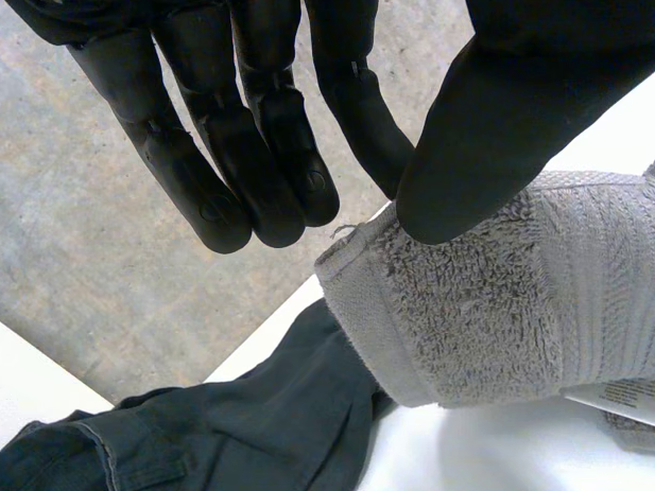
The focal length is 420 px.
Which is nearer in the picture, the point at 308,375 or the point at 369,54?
the point at 308,375

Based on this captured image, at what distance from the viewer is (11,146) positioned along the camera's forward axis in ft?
1.759

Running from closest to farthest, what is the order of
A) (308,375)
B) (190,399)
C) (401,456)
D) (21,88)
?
(401,456) < (308,375) < (190,399) < (21,88)

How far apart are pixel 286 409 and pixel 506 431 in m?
0.169

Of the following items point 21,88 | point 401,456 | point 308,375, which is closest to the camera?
point 401,456

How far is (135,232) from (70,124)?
0.164 meters

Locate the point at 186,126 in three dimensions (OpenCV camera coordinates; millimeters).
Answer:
(-203, -171, 598)

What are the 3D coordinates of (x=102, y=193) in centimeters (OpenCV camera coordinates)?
(-31.4, -7.2, 57.7)

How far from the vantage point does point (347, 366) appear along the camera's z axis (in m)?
0.330

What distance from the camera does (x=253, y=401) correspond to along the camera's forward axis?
381 millimetres

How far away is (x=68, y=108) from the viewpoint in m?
0.550

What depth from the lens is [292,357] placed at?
401 millimetres

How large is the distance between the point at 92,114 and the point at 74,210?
134 millimetres

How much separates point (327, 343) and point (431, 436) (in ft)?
0.396

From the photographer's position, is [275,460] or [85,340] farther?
[85,340]

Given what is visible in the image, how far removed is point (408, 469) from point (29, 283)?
558 millimetres

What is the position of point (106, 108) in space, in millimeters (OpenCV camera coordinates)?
(-300, -186, 563)

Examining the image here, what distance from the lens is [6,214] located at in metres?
0.546

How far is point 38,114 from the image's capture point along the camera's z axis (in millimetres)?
540

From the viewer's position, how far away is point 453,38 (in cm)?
70.2

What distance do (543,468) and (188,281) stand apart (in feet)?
1.730

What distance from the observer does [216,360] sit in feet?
2.162

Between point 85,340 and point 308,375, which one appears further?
point 85,340
